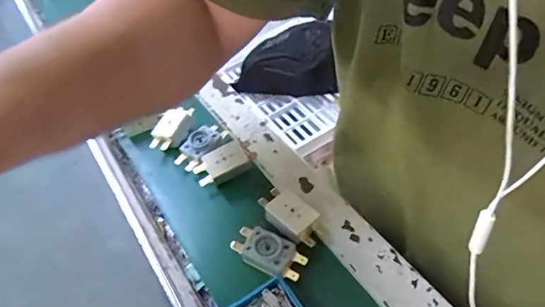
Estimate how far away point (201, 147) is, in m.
0.40
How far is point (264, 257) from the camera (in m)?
0.31
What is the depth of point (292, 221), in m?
0.33
